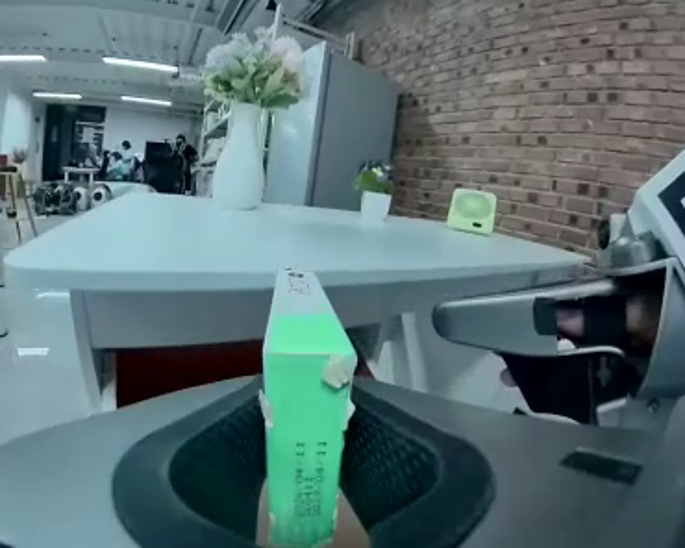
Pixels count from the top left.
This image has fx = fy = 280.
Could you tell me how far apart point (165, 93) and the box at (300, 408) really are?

5.080 m or so.

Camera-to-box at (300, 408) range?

Estimated at 0.089 m.

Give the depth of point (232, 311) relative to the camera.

0.217 m from the camera.

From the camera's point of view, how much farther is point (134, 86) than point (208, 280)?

2.846 m farther.

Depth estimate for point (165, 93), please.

3.275 m, roughly.

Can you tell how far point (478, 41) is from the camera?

The camera is 1.039 m from point (478, 41).

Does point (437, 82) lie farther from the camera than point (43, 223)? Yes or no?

no

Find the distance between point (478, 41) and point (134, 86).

The distance is about 4.810 m.

